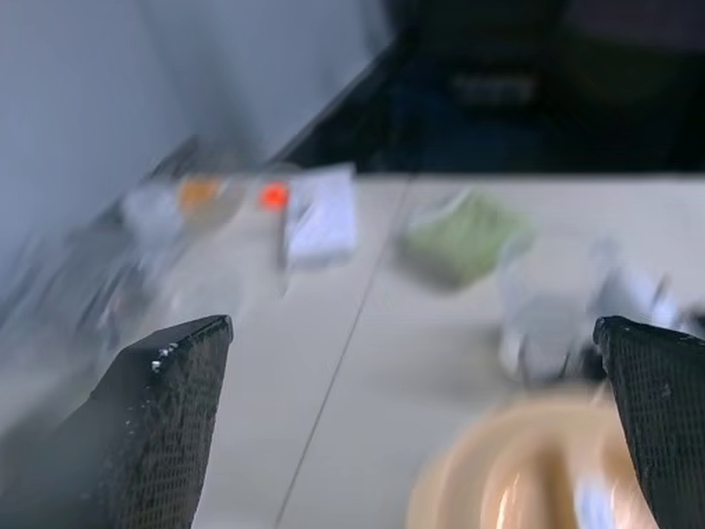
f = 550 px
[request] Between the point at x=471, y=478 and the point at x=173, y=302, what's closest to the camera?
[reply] The point at x=471, y=478 is nearer the lens.
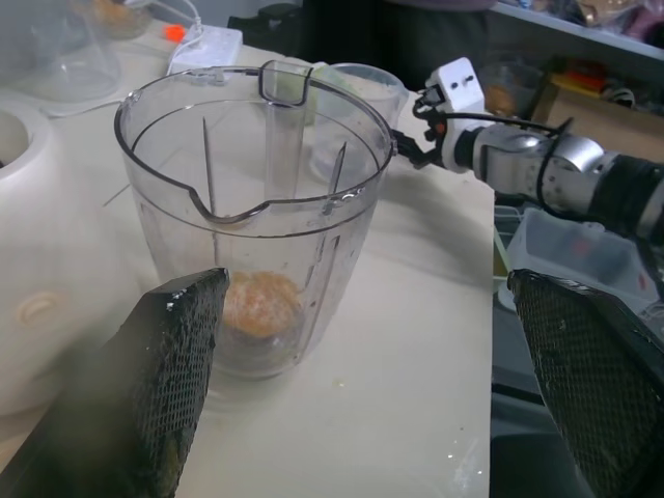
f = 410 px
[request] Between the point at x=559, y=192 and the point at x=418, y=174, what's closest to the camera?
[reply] The point at x=559, y=192 is nearer the lens.
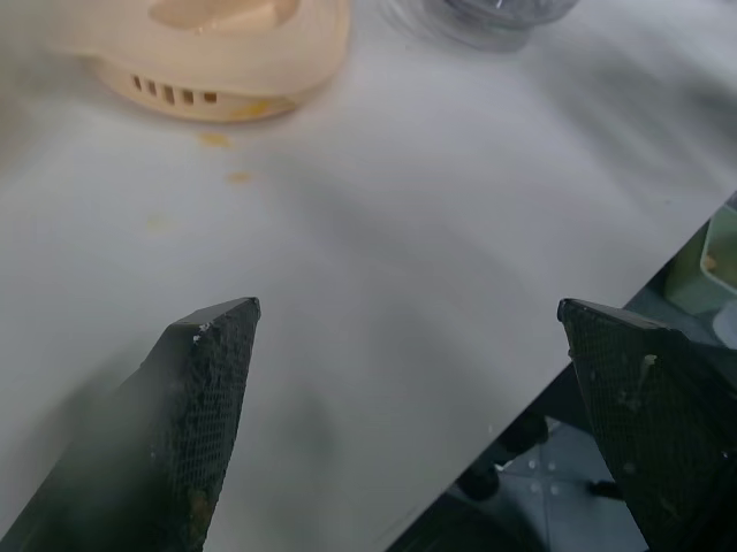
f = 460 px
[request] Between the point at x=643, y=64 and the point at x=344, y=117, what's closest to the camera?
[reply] The point at x=344, y=117 is nearer the lens.
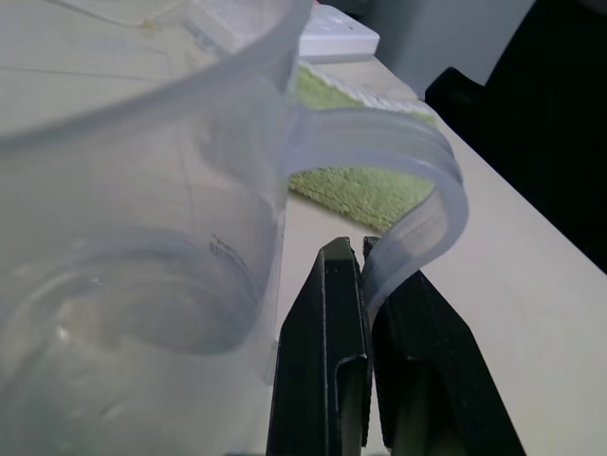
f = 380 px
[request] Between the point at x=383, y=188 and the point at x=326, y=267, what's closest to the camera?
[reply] The point at x=326, y=267 is nearer the lens.
